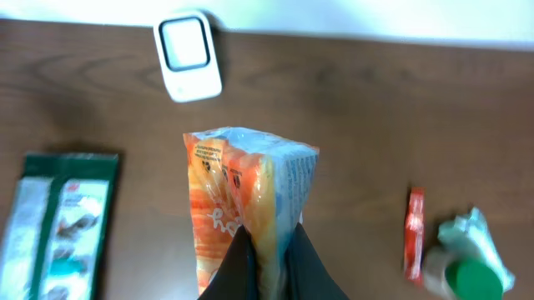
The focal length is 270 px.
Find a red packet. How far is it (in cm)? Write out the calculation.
Location: (414, 225)
Edges: (412, 281), (415, 187)
Size in pixels = sqrt((415 - 412)^2 + (281 - 187)^2) = 94 px
Physical size ≈ 15.5 cm
Distance from the camera = focal length * physical size / size in pixels = 270 * 15.5 / 94 = 44.5 cm
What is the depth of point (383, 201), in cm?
47.3
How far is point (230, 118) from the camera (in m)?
0.49
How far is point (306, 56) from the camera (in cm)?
52.8
